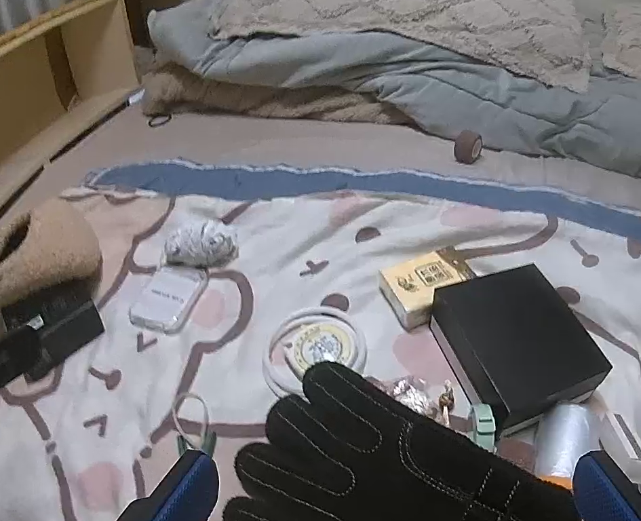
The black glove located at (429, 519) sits 19 centimetres from the camera.
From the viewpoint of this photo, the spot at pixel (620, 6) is 61 centimetres away.
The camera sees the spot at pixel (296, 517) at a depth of 21 centimetres.
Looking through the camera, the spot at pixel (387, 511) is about 20 centimetres away.
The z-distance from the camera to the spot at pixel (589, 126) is 53 centimetres.
